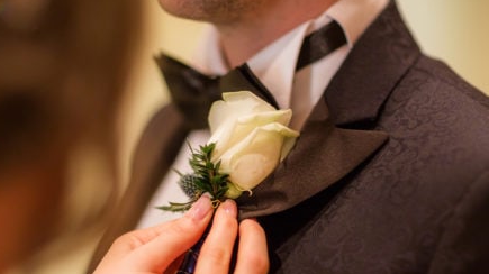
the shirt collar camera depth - 0.510 m
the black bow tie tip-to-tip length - 0.118 m
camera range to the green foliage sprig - 0.473 m
